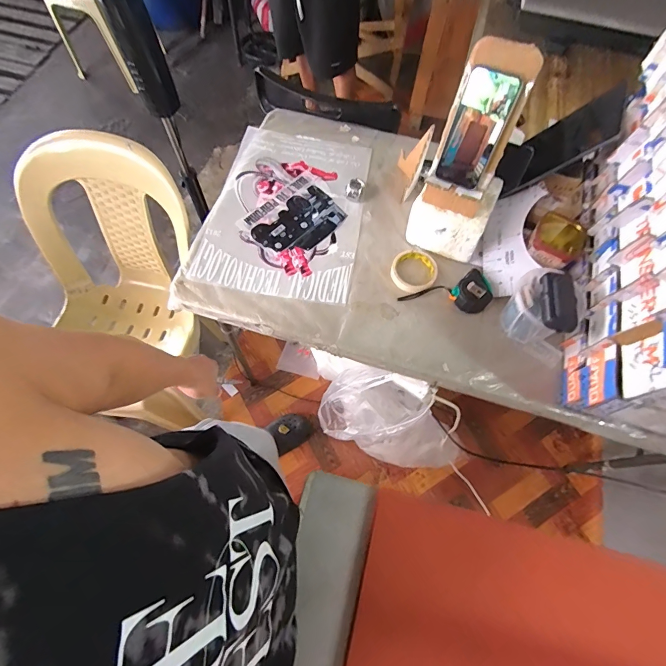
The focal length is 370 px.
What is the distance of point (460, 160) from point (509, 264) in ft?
0.793

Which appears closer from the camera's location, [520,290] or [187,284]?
[520,290]

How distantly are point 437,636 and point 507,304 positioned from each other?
55.0cm

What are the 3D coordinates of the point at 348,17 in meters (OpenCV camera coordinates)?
(0.063, -1.296, 1.540)

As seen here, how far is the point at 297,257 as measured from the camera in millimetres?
797

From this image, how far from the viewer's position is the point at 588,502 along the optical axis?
1328mm

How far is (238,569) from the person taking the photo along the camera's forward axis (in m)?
0.262

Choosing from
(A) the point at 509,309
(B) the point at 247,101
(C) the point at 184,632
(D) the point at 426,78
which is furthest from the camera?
(B) the point at 247,101

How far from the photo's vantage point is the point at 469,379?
68.9 cm

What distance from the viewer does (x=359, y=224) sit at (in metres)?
0.841

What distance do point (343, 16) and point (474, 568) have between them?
1920mm

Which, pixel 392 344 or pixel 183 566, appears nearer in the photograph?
pixel 183 566

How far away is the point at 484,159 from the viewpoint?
2.033 feet

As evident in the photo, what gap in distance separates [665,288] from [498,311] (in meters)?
0.269

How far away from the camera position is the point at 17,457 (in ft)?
0.522

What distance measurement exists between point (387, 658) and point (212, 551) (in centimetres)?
35.3

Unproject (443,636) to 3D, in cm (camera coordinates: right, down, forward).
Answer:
(13.4, 36.8, 45.4)

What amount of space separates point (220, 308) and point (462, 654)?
65.0 cm

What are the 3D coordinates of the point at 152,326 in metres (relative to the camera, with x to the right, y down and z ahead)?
(-0.537, -0.020, 1.114)

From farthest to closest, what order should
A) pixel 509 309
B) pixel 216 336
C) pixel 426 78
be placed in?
pixel 426 78, pixel 216 336, pixel 509 309

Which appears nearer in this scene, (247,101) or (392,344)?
(392,344)

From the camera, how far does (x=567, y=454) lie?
1380mm

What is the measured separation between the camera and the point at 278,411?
1436 millimetres
